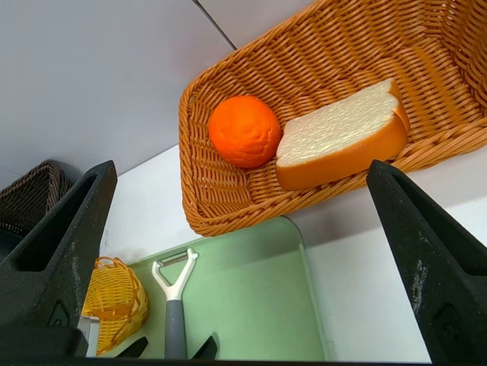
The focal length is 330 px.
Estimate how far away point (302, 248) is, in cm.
33.5
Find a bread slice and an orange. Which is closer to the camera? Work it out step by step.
Bread slice: at (352, 132), depth ≈ 23.9 cm
Orange: at (244, 128), depth ≈ 32.8 cm
Compare the depths: 23.9 < 32.8
Closer to the camera: bread slice
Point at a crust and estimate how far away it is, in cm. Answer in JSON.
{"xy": [348, 161], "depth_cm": 22.8}
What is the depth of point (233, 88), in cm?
38.9
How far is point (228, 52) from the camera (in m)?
0.367
